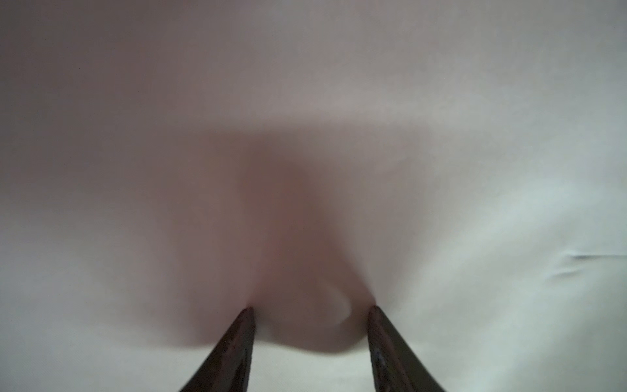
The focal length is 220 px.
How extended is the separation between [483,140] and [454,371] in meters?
0.099

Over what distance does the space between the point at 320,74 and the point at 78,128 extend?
0.086m

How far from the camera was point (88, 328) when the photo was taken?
0.097 metres

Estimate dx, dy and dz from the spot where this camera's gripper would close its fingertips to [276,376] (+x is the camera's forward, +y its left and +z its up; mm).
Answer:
(9, 17, -30)

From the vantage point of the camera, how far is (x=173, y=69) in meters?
0.072

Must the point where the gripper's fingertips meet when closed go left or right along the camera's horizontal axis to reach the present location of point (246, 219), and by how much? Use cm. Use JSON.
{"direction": "left", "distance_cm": 2.4}

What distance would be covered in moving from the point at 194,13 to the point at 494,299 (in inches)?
5.84

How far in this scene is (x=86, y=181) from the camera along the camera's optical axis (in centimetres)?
8.1

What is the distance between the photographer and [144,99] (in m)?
0.075

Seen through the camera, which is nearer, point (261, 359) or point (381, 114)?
point (381, 114)

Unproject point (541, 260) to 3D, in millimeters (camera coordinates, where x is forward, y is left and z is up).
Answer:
(85, -90, -24)

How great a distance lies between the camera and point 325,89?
0.233ft

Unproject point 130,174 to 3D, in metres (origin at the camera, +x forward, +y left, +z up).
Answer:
(0.081, 0.066, 0.007)

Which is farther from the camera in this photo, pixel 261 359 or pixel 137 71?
pixel 261 359

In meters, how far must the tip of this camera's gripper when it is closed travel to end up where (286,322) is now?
0.011

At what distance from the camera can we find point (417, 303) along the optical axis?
9.5cm

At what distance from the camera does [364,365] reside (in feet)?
0.337

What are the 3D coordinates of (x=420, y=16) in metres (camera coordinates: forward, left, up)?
(0.064, -0.032, 0.048)

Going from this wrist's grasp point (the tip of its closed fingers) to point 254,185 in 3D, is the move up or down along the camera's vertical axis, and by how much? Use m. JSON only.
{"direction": "up", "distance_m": 0.053}

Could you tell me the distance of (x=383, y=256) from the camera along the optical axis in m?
0.088

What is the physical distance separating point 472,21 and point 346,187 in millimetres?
58

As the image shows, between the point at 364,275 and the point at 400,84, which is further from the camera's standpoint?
the point at 364,275

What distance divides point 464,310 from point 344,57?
4.17 inches

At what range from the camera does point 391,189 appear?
0.264 ft

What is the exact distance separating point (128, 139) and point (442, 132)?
10.8 centimetres
